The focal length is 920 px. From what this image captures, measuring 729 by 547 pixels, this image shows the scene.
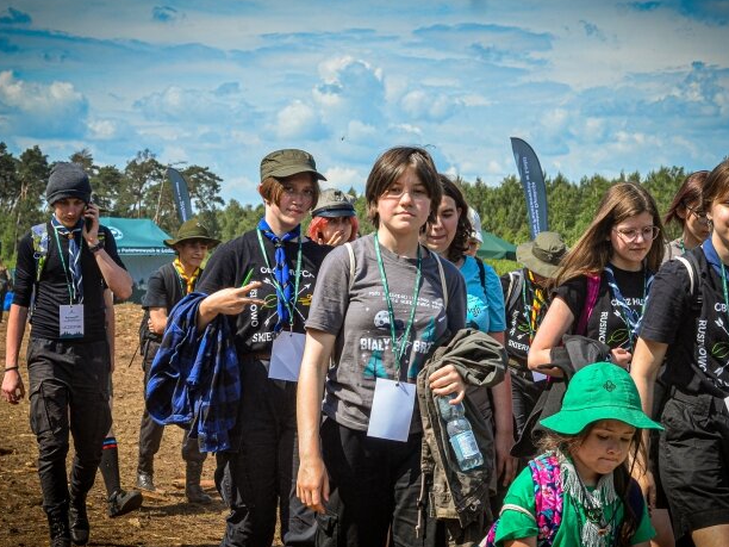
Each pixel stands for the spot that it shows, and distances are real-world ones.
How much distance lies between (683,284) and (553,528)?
4.55ft

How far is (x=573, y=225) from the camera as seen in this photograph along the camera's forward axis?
43.0 metres

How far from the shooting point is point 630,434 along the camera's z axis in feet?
10.2

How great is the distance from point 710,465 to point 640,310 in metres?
1.08

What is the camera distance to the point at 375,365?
3604mm

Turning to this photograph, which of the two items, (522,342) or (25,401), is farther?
(25,401)

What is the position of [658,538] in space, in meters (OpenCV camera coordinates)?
(1.48, 1.33, 4.60)

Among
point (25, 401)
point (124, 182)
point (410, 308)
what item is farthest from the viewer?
point (124, 182)

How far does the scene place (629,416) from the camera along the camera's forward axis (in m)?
3.01

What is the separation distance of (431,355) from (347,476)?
23.0 inches

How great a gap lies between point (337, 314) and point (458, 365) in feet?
1.76

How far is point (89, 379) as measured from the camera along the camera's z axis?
6.18m

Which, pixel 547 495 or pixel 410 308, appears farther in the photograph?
pixel 410 308

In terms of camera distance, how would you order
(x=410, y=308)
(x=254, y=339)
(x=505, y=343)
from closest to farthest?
(x=410, y=308) → (x=254, y=339) → (x=505, y=343)

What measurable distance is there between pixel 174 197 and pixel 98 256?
15511mm

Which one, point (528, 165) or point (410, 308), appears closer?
point (410, 308)

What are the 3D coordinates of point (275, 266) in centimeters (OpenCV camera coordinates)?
(-44, -4, 460)

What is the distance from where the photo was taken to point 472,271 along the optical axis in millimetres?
5051

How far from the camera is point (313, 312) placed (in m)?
3.65

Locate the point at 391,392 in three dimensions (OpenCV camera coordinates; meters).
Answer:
(0.10, 0.46, 3.54)

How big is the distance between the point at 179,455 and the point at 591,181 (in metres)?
38.8

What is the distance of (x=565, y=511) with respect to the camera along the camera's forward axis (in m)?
3.02

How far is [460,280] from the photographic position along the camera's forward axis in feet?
12.8
